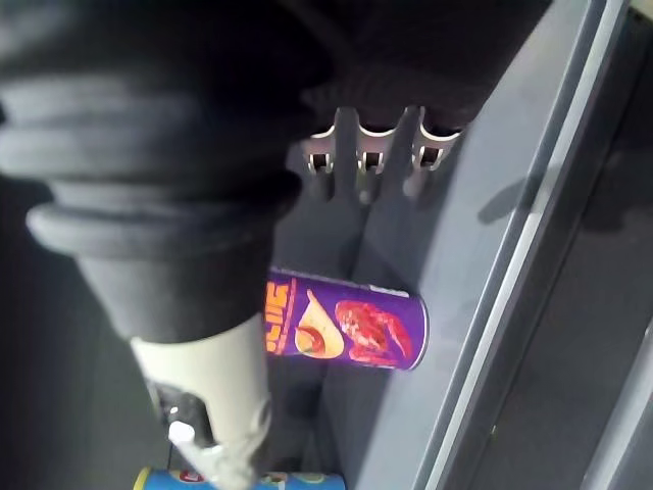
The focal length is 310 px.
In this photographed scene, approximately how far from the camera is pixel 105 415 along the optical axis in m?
0.446

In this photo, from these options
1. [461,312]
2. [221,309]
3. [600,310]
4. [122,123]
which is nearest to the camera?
[122,123]

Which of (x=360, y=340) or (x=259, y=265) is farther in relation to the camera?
(x=360, y=340)

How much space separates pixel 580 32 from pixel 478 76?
10.7 centimetres

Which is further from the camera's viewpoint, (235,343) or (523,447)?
(523,447)

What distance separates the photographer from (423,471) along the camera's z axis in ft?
0.632

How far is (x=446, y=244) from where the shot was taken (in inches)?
7.76

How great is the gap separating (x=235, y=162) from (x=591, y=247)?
15.1 cm

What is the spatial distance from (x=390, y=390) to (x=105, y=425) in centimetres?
44.2

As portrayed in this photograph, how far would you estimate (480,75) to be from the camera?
0.220 ft

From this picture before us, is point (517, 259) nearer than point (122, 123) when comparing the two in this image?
No

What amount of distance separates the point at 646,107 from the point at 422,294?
14.1cm

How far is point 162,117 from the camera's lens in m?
0.041

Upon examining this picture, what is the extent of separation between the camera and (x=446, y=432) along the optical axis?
0.591ft

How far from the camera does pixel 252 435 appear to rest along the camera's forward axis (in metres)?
0.082

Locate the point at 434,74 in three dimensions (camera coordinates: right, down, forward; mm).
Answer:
(24, -38, 65)

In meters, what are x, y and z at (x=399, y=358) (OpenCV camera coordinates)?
(0.053, 0.066, 0.201)

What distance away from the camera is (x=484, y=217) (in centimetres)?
16.8

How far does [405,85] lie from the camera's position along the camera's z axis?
0.219ft

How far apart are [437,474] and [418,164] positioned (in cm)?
18.2

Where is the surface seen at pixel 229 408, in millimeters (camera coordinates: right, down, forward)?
(-21, 36, 74)

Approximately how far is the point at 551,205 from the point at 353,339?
0.121 meters

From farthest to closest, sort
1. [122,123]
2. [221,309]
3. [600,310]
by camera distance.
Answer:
[600,310] > [221,309] > [122,123]
